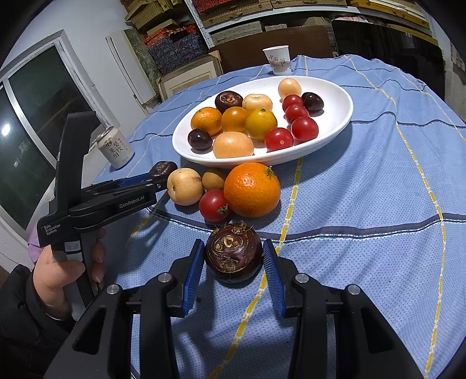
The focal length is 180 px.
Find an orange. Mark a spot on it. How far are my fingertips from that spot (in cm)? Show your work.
Where the fingertips would meet: at (235, 248), depth ≈ 12.9 cm
Orange: at (251, 188), depth ≈ 12.8 cm
Ahead = object depth - fingertip depth = 12.8 - 12.9 = -0.1 cm
Right of the fingertips ≈ 1.1 cm
Down from the fingertips ≈ -4.4 cm
Distance = √(ahead² + right² + down²) = √((-0.1)² + 1.1² + (-4.4)²) = 4.5 cm
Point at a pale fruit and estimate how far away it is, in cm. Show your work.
Pixel: (185, 190)
Edge pixels: (181, 168), (188, 205)
Size in the image = √((188 - 181)² + (205 - 168)²) = 38 px
True size ≈ 3.8 cm
Distance = focal length × true size / size in the image = 180 × 3.8 / 38 = 18.0 cm
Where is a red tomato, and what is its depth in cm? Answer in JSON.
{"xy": [305, 129], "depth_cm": 15.8}
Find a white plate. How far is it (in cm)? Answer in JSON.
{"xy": [332, 121], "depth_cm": 18.1}
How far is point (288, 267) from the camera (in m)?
0.086
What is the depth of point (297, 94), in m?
0.231
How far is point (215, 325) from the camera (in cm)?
10.3
